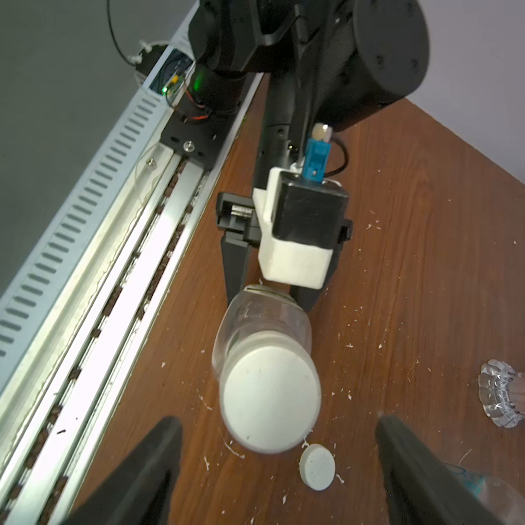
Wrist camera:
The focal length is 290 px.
[INFO] the metal rail depth (from camera): 31.3 cm.
[INFO] the loose white cap width, estimated: 4.7 cm.
